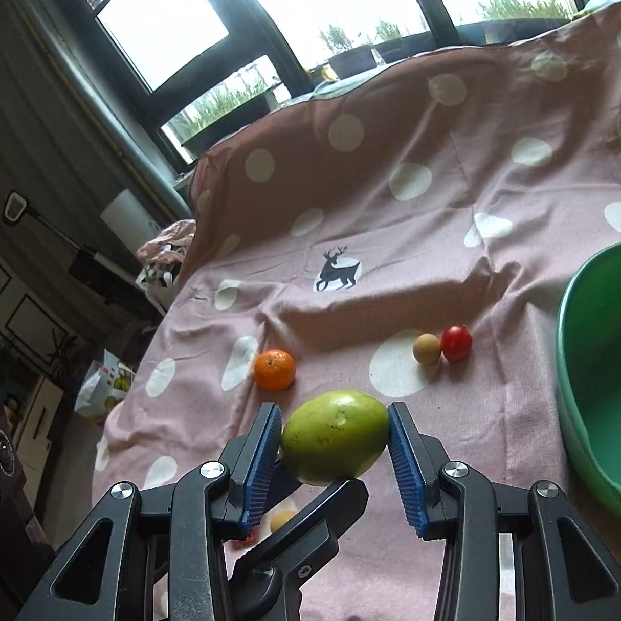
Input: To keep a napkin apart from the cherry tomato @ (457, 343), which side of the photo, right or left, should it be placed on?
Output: left
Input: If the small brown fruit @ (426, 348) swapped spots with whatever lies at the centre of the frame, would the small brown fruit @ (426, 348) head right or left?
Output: left
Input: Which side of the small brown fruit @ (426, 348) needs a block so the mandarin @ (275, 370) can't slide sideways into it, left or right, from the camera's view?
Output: left
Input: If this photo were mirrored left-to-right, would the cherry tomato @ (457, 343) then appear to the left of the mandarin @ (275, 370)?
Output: yes
